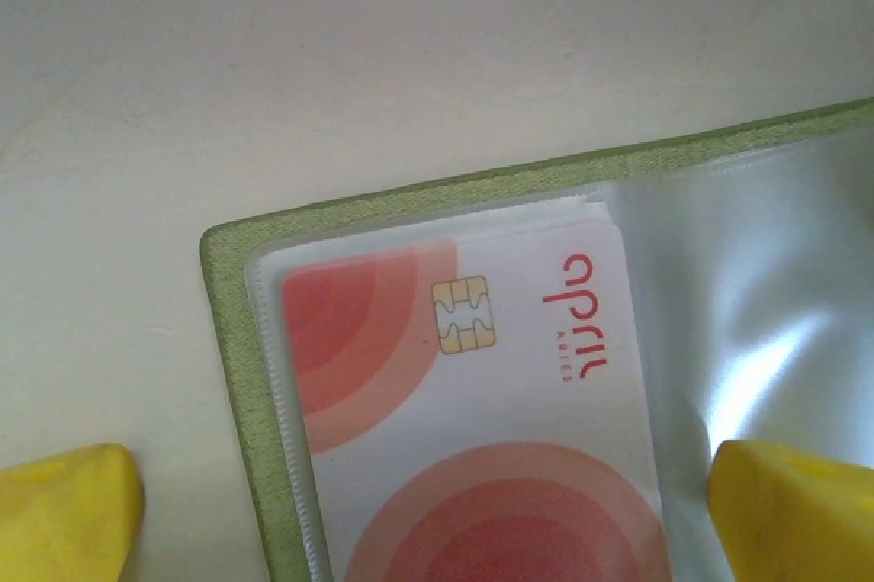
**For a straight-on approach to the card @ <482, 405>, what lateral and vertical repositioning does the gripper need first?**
right by 10 mm, up by 9 mm

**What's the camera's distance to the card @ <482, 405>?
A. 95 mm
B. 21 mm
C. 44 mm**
A

